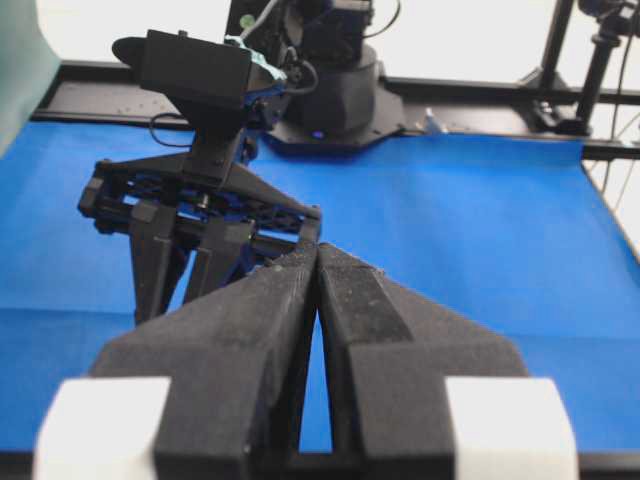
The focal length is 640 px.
measured depth of point 20,152 ... 70.6 centimeters
point 19,380 → point 20,152 length ... 34.1 centimeters
point 540,146 depth beyond point 452,277 ... 17.8 centimeters
